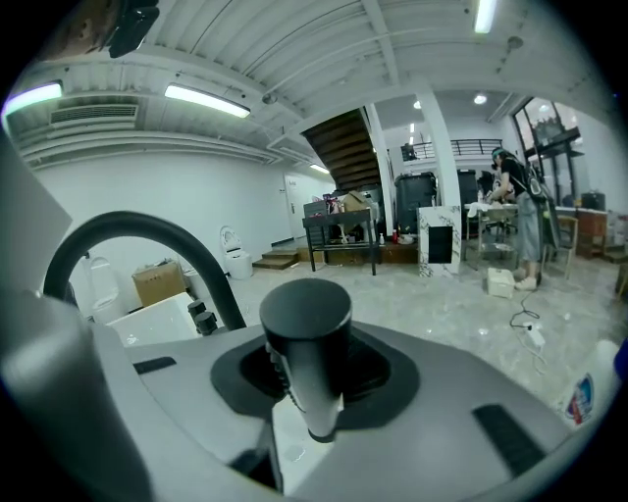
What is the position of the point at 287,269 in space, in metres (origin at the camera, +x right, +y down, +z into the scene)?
(-0.515, 0.370, 2.660)

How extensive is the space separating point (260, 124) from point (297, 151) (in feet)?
4.586

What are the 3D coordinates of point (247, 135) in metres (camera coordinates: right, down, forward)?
(-1.440, -2.391, 2.499)

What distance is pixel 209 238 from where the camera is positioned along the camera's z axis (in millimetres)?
2379

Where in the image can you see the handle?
[305,338]

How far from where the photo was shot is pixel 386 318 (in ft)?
3.398

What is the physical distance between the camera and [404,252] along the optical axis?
76.22 inches

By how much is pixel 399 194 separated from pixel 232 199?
3145mm

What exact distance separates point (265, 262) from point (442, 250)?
299.4 centimetres

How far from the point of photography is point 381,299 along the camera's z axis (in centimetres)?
128.3

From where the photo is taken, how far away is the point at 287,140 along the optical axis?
2.925 metres

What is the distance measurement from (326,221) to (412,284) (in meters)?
1.300

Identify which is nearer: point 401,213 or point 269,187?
point 401,213

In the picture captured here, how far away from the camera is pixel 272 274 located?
252.1cm

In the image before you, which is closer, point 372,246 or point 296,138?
point 372,246

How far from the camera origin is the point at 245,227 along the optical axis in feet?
10.024

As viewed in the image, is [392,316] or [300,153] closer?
[392,316]

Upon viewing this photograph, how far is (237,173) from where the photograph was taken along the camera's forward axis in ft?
9.325
